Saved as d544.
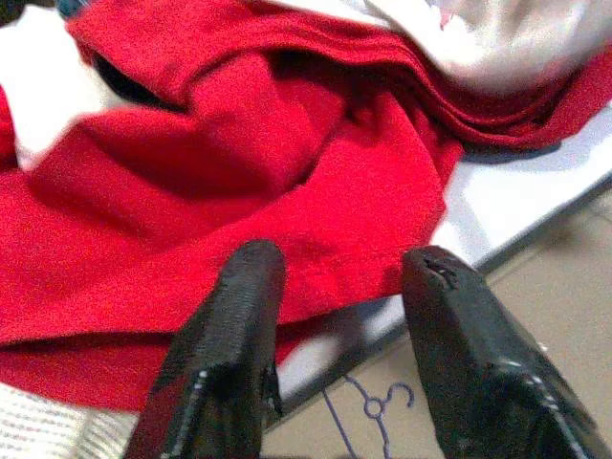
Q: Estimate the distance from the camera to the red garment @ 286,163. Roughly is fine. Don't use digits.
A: thirteen centimetres
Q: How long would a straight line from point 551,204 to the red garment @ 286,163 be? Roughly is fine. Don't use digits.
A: eleven centimetres
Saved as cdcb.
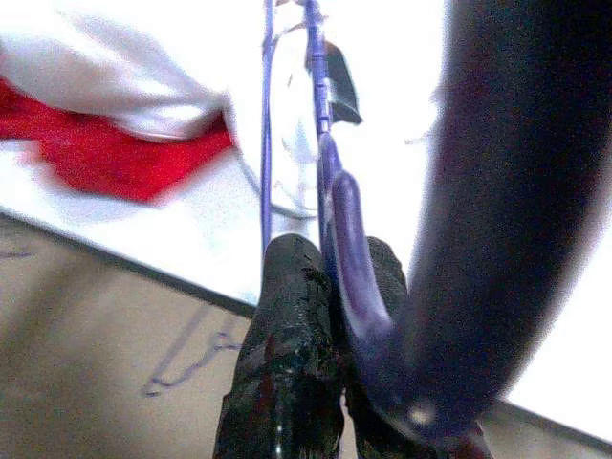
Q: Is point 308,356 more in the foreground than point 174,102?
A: yep
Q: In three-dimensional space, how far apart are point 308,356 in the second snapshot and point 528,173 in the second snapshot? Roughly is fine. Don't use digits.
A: five centimetres
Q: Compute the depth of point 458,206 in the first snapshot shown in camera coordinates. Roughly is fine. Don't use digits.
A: sixteen centimetres
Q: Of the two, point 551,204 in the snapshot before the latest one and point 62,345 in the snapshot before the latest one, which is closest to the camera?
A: point 62,345 in the snapshot before the latest one
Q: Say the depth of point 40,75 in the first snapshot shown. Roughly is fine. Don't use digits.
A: twenty-two centimetres
